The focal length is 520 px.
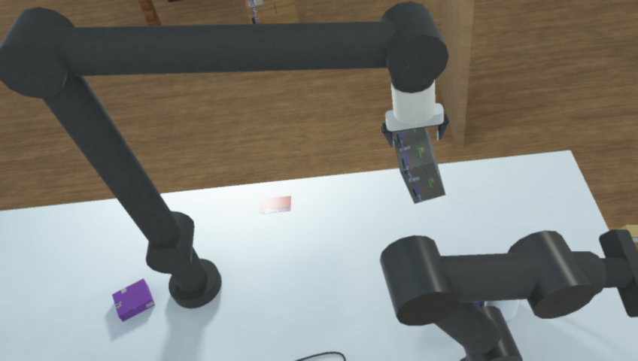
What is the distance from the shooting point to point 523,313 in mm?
1105

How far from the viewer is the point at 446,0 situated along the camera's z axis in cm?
221.3

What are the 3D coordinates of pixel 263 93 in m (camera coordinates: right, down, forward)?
(-0.304, -0.478, 2.878)

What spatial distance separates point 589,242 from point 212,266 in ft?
2.892

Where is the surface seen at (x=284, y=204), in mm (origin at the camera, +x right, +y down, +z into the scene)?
(-92, 66, 1411)

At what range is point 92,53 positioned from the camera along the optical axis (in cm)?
76.0

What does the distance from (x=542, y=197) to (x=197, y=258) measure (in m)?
0.851

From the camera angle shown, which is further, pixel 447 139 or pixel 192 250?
pixel 447 139

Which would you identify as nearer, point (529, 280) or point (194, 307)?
point (529, 280)

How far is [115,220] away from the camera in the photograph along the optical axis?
57.70 inches

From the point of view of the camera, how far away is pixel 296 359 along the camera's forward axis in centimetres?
110.6

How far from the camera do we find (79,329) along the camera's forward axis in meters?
1.240

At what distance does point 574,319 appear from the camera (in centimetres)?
108.1

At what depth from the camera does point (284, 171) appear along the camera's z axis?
244.5cm

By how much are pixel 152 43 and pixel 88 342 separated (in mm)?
785

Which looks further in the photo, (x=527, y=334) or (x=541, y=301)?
(x=527, y=334)

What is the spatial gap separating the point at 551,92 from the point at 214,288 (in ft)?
6.617
